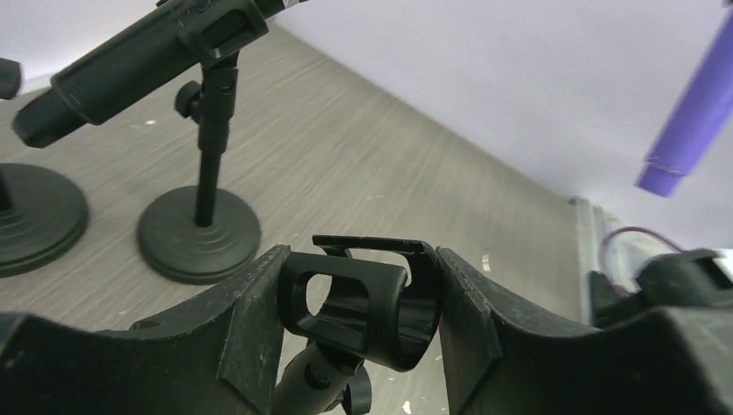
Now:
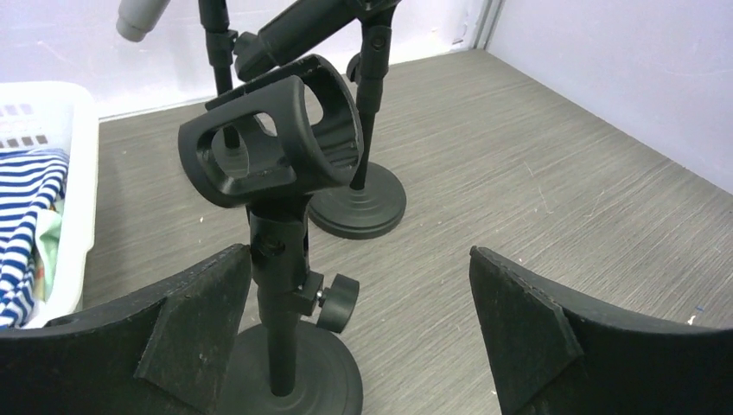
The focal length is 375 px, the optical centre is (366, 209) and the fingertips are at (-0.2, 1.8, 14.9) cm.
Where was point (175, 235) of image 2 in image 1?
out of view
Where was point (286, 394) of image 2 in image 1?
out of view
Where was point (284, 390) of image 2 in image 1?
out of view
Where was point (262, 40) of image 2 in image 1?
[62, 93]
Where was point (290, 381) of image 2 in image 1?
out of view
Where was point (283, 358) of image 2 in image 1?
out of view
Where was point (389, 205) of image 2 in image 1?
[246, 234]
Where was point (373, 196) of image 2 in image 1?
[227, 229]
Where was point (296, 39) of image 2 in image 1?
[121, 92]
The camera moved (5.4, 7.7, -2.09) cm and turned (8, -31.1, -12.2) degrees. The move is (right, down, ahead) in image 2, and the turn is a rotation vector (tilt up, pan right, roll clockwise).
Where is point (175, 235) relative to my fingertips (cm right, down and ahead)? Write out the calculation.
Same point in image 1: out of view, so can't triangulate
Depth ≈ 35.1 cm
Right of the camera = (x − centre x) × depth ÷ focal length = (175 − 366) × 35.1 ÷ 375 = -17.9 cm
Down from the camera = (y − centre y) × depth ÷ focal length = (235 − 209) × 35.1 ÷ 375 = 2.4 cm
Offset = (right, down, depth) − fingertips = (-17.9, 2.4, 35.1) − (-0.2, 1.8, 14.9) = (-17.7, 0.6, 20.2) cm
Between the fingers? no
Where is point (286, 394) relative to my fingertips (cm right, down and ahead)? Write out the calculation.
Same point in image 1: out of view, so can't triangulate
Depth ≈ 24.4 cm
Right of the camera = (x − centre x) × depth ÷ focal length = (286 − 366) × 24.4 ÷ 375 = -5.2 cm
Down from the camera = (y − centre y) × depth ÷ focal length = (394 − 209) × 24.4 ÷ 375 = 12.0 cm
Offset = (right, down, depth) − fingertips = (-5.2, 12.0, 24.4) − (-0.2, 1.8, 14.9) = (-5.0, 10.2, 9.5) cm
Between the fingers? no
